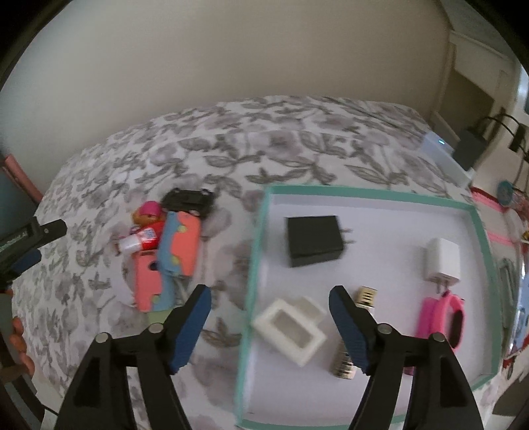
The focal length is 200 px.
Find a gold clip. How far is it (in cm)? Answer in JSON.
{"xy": [366, 294], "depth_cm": 15.3}
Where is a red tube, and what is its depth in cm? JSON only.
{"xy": [144, 239], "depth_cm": 19.4}
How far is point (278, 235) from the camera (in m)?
0.215
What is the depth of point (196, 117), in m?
0.385
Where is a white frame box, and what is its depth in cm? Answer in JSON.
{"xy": [291, 331], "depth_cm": 14.9}
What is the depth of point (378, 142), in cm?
27.8
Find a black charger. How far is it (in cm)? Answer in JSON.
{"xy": [314, 240], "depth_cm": 17.7}
